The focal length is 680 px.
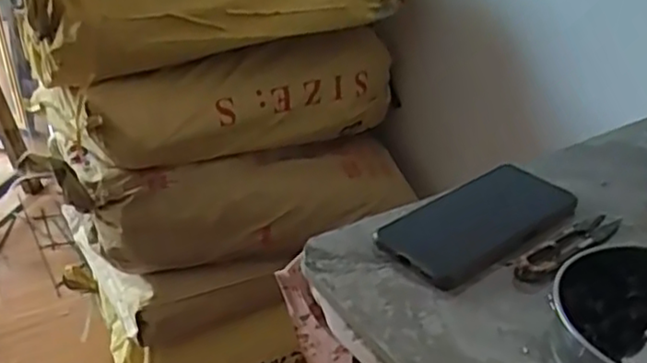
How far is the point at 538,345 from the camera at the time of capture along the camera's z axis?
43.9 centimetres

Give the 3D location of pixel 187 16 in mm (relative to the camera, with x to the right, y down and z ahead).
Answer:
(-227, -276, 1133)

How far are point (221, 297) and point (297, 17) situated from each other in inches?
21.04

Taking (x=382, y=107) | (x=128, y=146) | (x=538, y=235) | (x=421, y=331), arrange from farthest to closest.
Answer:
(x=382, y=107) > (x=128, y=146) > (x=538, y=235) > (x=421, y=331)

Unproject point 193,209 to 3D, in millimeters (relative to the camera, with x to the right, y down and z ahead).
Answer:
(-226, 49, 1178)

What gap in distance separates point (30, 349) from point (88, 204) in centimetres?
59.9

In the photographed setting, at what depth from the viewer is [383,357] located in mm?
432

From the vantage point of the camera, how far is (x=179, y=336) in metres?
1.28

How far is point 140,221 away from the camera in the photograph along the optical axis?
116.7 centimetres

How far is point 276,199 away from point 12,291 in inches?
35.72

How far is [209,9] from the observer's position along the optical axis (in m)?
1.15

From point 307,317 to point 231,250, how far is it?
715mm

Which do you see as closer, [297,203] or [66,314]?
[297,203]

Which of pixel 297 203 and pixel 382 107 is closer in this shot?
pixel 297 203

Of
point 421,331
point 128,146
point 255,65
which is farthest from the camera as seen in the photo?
point 255,65

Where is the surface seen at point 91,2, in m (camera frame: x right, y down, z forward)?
(-0.352, -0.272, 1.030)

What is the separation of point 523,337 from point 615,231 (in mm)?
162

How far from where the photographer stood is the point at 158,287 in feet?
4.02

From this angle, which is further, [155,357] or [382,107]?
[382,107]

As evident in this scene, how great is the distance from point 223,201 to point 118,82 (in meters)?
0.27

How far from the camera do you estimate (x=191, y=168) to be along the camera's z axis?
118.9 cm

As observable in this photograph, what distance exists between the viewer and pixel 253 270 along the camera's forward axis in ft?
4.22

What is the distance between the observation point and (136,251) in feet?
3.92
